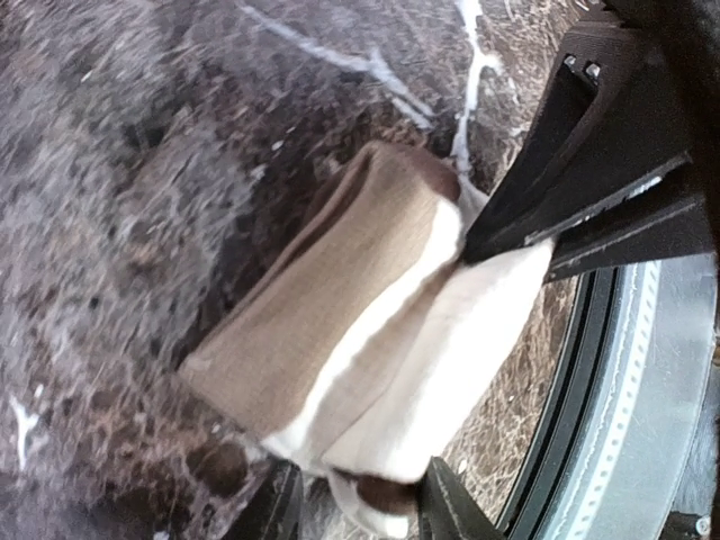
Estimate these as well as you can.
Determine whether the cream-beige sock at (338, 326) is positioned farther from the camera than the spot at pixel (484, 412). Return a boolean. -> False
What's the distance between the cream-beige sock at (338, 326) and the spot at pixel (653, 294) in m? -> 0.260 meters.
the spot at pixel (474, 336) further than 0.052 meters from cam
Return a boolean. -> True
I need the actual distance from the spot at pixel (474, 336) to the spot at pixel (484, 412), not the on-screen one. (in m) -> 0.062 meters.
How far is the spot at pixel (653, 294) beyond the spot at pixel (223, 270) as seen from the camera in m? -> 0.133 meters.
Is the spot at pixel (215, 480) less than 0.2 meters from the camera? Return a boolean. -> True
